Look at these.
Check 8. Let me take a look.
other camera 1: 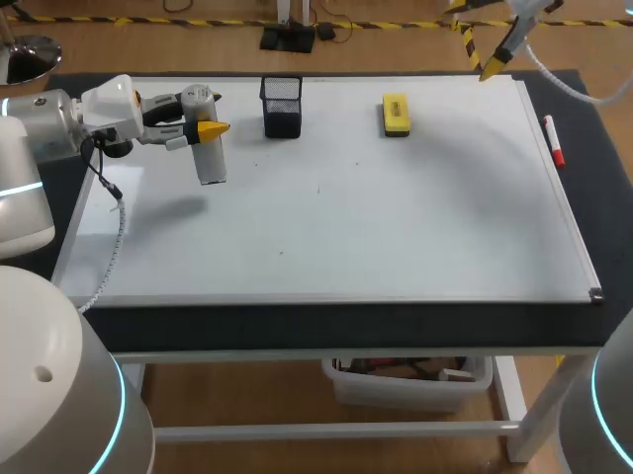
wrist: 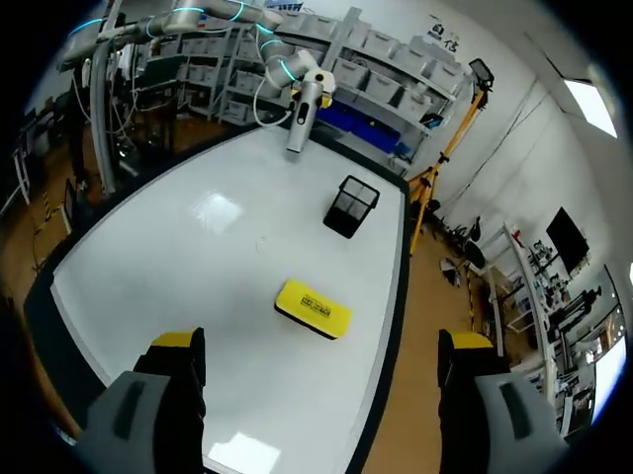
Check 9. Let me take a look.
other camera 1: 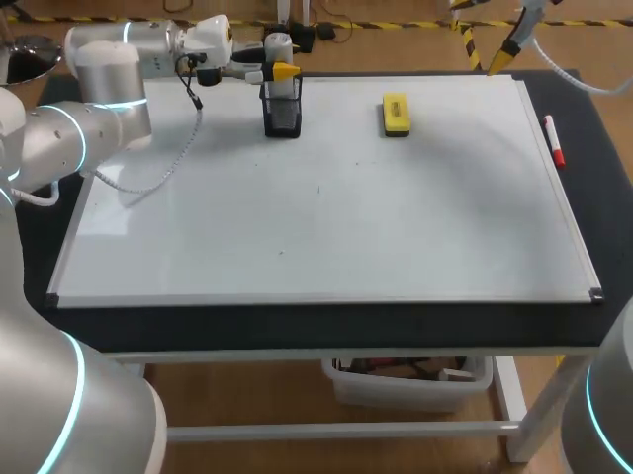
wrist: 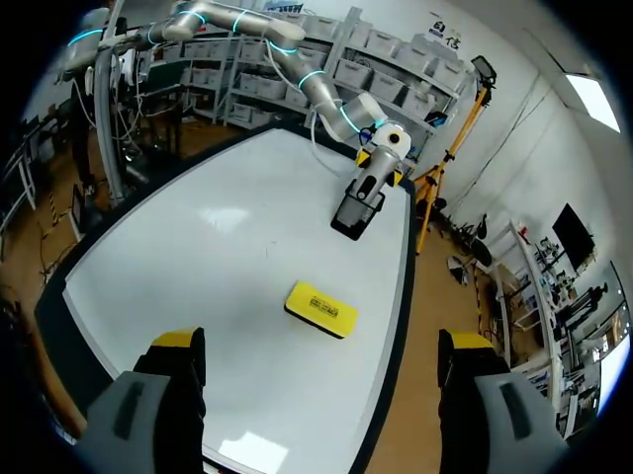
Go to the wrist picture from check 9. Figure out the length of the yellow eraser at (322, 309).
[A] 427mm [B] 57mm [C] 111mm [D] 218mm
[C]
